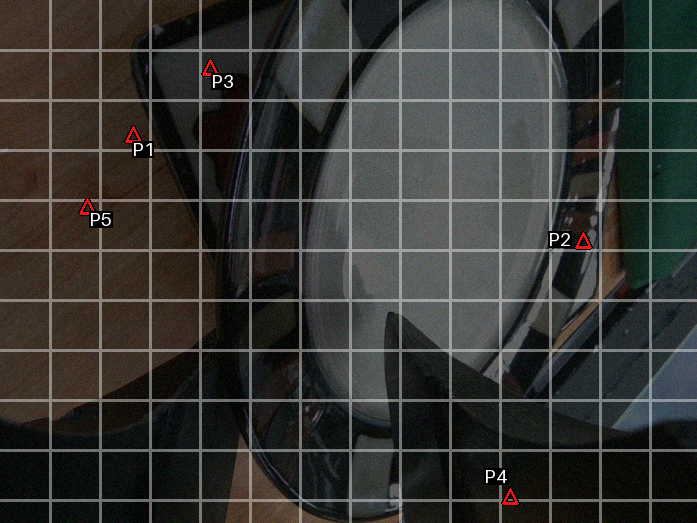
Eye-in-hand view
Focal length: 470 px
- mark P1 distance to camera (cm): 13.3
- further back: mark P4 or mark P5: mark P5
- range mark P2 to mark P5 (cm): 21.3
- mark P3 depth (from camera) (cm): 12.4
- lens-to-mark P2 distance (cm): 23.2
